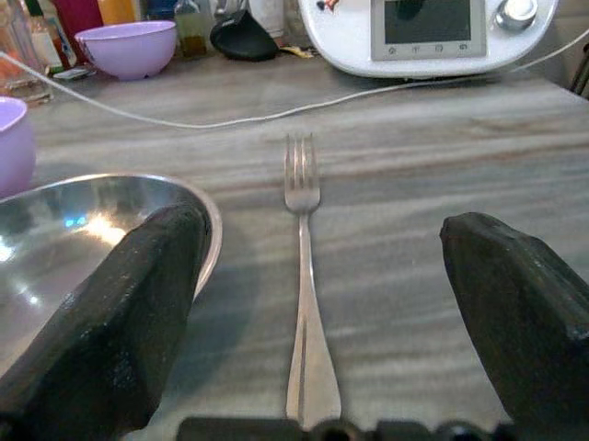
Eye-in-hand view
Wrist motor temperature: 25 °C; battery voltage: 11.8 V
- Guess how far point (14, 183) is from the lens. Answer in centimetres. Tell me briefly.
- Maybe 22.0 cm.
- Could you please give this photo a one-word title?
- Fork
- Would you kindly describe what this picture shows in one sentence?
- A metal fork lies on a grey streaked countertop between two black gripper fingers, with a shiny metal bowl on the left and purple bowls, bottles and a white device with a screen and a knob further back.
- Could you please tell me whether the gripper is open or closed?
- The gripper is open.
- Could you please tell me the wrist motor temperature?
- The wrist motor temperature is 25 °C.
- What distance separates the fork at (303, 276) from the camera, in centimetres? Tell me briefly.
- 18.0 cm.
